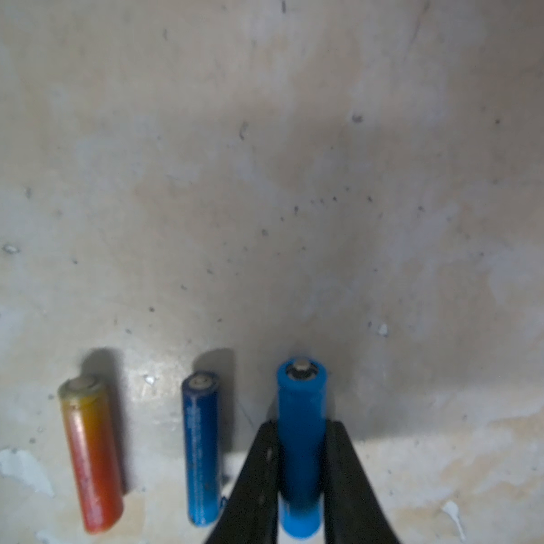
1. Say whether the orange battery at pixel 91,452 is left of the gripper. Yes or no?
Yes
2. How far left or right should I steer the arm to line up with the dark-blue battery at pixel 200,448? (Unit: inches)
Left by 0.9in
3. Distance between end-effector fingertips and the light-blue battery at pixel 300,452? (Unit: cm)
About 1.6cm
